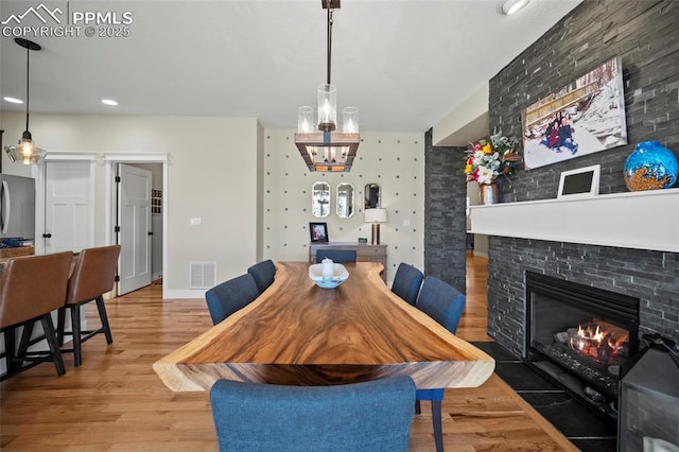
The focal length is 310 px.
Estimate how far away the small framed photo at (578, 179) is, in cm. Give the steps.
Edge pixels: (558, 183), (600, 179)
True size ~ 27.7 cm
Apparent size = sqrt((600 - 558)**2 + (183 - 179)**2) = 42 px
Depth = focal length * true size / apparent size = 310 * 27.7 / 42 = 204.5 cm
